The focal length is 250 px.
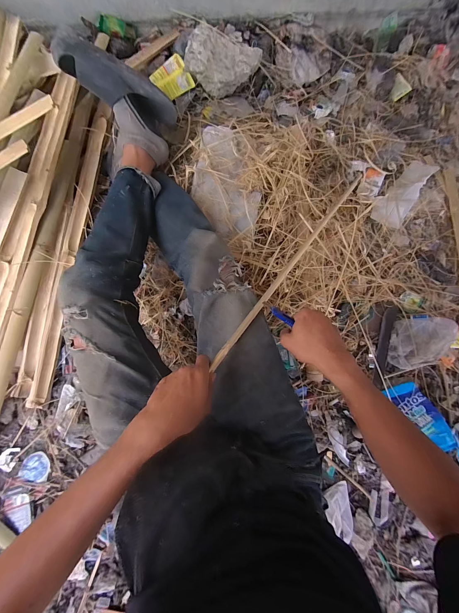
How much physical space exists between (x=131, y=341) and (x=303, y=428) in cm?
35.8

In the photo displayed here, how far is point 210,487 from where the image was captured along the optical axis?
1.138 feet

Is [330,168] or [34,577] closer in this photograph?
[34,577]

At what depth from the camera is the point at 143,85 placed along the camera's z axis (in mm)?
599

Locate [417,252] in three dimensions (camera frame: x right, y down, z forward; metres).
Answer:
(0.613, -0.175, 0.806)

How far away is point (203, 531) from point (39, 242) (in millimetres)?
730

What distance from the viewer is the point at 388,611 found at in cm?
62.3

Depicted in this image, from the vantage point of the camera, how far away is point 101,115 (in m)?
0.728

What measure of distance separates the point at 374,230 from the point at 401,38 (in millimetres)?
743

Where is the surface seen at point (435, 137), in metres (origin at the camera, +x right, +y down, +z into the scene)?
(0.741, -0.606, 0.888)

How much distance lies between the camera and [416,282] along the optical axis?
788mm

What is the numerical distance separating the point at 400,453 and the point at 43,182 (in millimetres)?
920

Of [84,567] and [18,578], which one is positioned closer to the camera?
[18,578]

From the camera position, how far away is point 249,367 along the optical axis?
0.460m

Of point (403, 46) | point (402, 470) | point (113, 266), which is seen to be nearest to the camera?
point (402, 470)

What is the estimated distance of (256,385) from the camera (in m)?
0.452

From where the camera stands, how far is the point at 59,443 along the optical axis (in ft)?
2.100

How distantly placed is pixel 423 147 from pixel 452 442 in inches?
37.78

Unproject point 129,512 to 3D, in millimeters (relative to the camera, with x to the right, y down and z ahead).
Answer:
(-151, 312, 375)

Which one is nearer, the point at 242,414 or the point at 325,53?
the point at 242,414

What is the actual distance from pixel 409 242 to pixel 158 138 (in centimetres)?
83.0

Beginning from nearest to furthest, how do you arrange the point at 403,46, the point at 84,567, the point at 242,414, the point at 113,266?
the point at 242,414 → the point at 113,266 → the point at 84,567 → the point at 403,46

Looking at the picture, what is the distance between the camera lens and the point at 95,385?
0.428 metres
